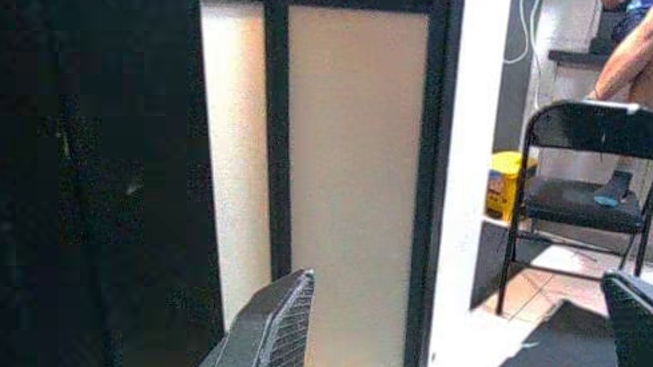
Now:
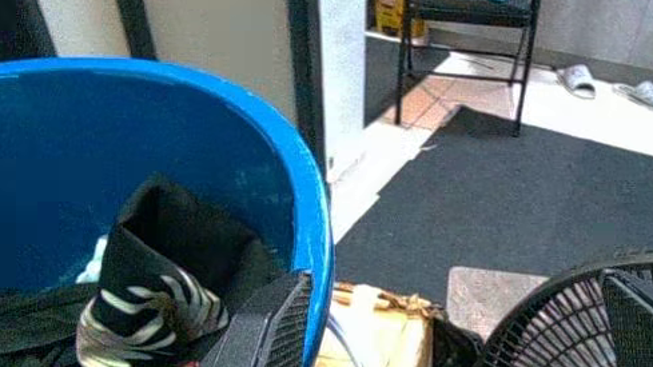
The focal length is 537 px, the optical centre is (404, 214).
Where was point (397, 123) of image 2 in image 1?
[498, 313]
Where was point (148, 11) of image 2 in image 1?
[292, 220]
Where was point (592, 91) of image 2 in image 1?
out of view
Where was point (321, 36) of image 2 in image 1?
[439, 243]
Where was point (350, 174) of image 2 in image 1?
out of view
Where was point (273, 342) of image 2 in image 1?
on the gripper
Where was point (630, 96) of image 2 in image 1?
out of view
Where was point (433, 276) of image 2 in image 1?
out of view
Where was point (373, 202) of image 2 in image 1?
out of view
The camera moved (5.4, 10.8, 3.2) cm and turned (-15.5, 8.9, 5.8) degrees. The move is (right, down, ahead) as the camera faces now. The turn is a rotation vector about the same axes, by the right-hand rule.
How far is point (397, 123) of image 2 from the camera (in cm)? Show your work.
In image 1: (498, 313)
Lens distortion: small
With the camera's turn undone = (498, 313) rotated by (15.5, -8.9, -5.8) degrees = (415, 161)
Parallax in y = 161 - 123 = 38 px
Pixels from centre = 161 - 214 = -53 px
Depth = (focal length * move down - pixels from centre * move ahead) / parallax = (537 * 10.8 - (-53) * 3.2) / 38 = (5799.6 - (-169.6)) / 38 = 5969.2 / 38 = 157.1 cm
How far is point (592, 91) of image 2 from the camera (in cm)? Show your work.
In image 1: out of view, so can't triangulate
Depth ≈ 174.3 cm
